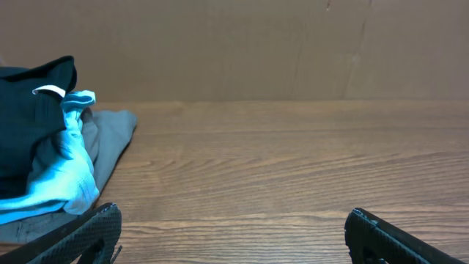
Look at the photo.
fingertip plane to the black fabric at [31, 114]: 0.180 m
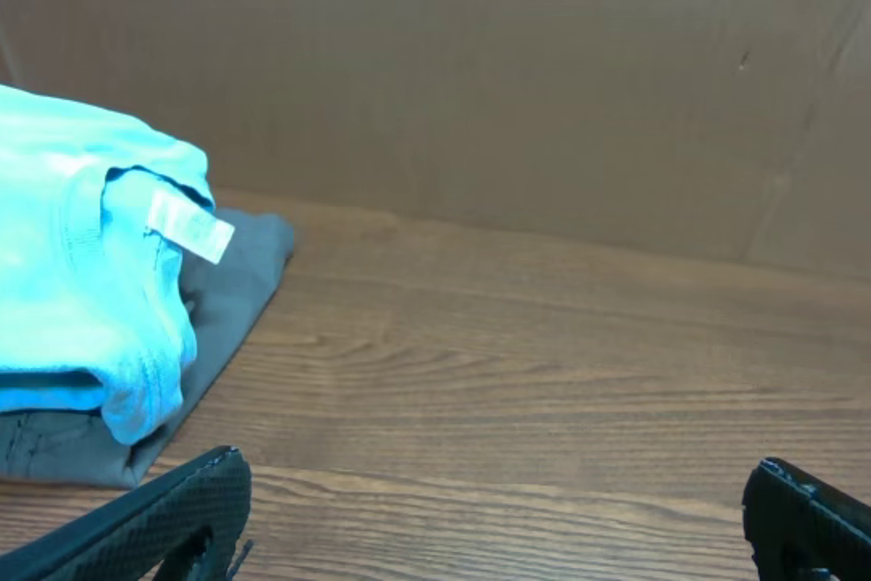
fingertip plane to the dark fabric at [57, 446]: 0.119 m
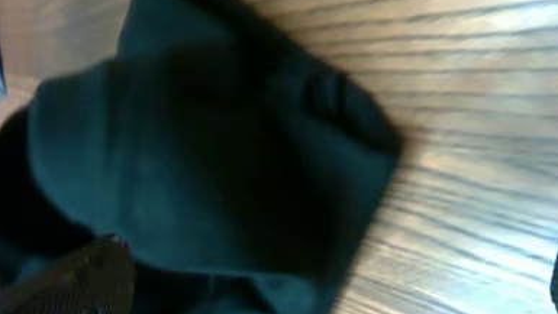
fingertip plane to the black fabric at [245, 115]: 0.100 m
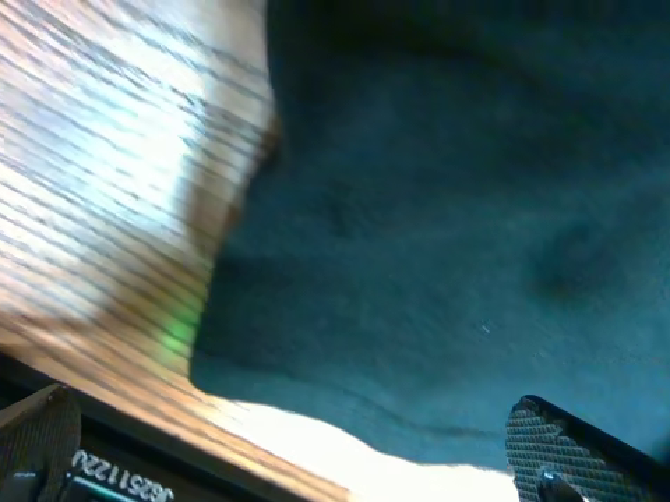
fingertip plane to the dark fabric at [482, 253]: 0.024 m
